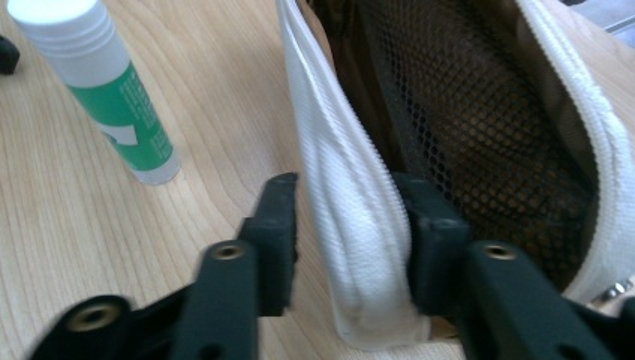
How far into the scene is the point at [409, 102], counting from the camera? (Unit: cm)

approximately 14.3 cm

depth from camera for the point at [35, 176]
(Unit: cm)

approximately 17.5 cm

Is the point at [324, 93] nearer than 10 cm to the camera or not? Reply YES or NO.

YES

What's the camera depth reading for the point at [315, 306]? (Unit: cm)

approximately 15.0 cm

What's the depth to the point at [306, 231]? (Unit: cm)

approximately 16.9 cm

